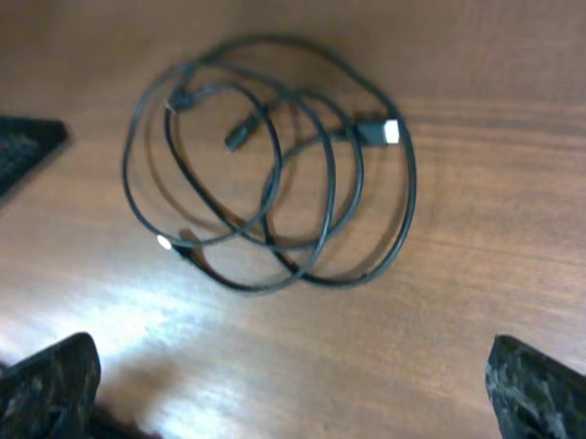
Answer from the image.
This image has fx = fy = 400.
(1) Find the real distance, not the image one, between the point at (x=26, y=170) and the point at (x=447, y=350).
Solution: 29.3 centimetres or so.
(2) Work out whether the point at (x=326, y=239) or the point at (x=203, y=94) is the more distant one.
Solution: The point at (x=203, y=94) is farther.
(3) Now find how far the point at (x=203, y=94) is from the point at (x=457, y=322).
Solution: I get 30.2 centimetres.
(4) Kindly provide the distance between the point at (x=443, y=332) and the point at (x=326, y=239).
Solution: They're about 11.1 centimetres apart.
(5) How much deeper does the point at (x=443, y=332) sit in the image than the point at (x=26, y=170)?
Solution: Roughly 6.4 centimetres.
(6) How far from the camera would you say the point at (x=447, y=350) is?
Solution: 28.2 centimetres from the camera.
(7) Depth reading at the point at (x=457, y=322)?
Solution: Roughly 27.9 centimetres.
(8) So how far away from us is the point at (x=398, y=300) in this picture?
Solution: 29.8 centimetres from the camera.
